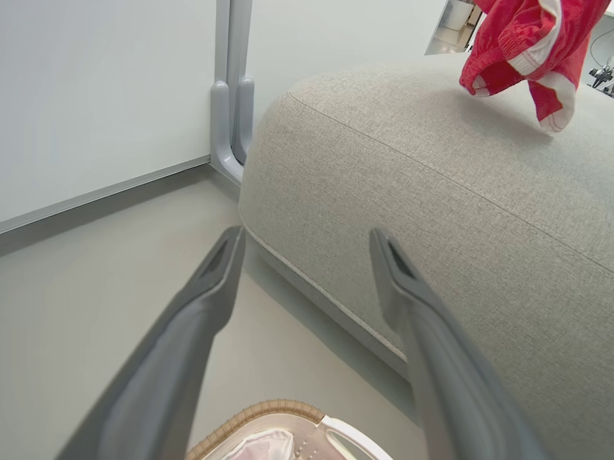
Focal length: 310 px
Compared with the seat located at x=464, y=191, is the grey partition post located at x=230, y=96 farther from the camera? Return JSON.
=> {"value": true}
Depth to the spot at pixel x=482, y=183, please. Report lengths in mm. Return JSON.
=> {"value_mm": 296}
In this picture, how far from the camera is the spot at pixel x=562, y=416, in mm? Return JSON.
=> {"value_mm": 286}
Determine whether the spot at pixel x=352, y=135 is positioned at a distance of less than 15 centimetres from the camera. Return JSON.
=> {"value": false}
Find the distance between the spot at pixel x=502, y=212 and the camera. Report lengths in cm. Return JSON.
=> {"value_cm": 28.4}
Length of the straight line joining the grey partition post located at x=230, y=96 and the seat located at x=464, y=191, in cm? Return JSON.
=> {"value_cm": 52.5}
